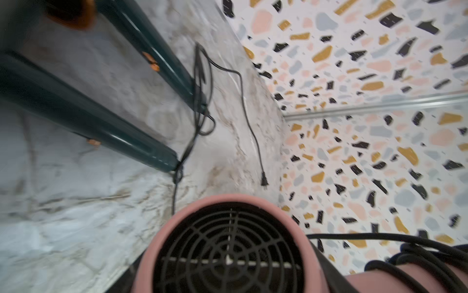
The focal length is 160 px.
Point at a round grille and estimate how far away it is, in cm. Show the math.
Pixel: (229, 249)
Edges: (162, 248), (296, 247)
Span in pixels = √((296 − 162)² + (248 − 247)²) = 134 px
Real span ≈ 5.5 cm
Distance = focal length × real span ÷ span in pixels = 160 × 5.5 ÷ 134 = 6.6 cm
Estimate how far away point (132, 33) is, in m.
0.18
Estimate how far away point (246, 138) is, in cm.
47.7
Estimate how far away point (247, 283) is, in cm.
6.2
